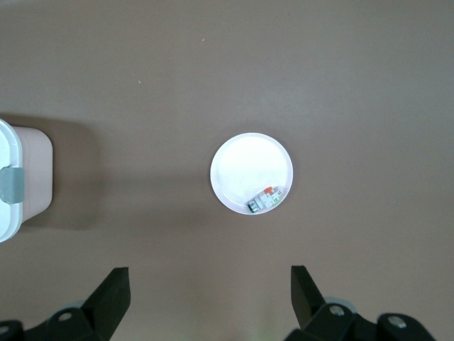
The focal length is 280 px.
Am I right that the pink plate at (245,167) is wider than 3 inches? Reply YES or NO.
YES

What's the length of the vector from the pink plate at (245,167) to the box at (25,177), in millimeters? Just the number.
432

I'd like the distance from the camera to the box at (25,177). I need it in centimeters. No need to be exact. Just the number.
50

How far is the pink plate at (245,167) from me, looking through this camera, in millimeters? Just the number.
626

